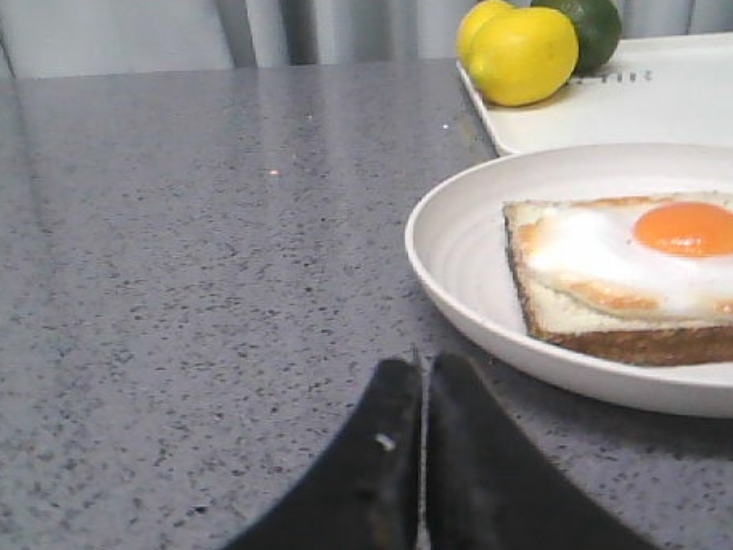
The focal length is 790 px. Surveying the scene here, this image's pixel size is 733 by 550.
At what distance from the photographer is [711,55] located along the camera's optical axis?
0.617 metres

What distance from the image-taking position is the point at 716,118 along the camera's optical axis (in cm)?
48.2

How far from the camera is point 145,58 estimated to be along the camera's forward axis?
2.266 feet

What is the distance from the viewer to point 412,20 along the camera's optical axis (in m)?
0.700

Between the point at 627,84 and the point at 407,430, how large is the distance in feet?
1.709

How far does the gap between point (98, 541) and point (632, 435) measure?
148 mm

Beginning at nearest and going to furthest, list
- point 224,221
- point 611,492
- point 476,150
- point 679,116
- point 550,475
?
1. point 550,475
2. point 611,492
3. point 224,221
4. point 476,150
5. point 679,116

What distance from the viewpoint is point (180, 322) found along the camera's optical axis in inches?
12.13

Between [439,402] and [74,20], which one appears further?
[74,20]

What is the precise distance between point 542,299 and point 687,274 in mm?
49

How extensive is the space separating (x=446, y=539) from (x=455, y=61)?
2.021ft

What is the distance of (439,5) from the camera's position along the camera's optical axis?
673 mm

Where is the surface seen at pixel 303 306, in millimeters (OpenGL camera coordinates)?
(-25, -12, -311)

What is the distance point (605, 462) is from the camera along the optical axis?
8.71 inches

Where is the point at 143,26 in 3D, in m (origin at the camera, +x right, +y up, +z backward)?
(-0.189, 0.212, -0.677)

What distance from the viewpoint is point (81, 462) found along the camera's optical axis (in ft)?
0.790

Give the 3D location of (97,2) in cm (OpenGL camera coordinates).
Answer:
(-22.6, 23.0, -67.1)

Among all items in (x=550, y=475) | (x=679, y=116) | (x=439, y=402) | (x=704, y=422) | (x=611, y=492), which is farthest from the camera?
(x=679, y=116)

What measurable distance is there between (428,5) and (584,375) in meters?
0.532

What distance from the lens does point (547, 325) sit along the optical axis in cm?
25.0

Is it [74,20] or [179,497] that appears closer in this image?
[179,497]

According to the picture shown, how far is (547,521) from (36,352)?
0.263 metres
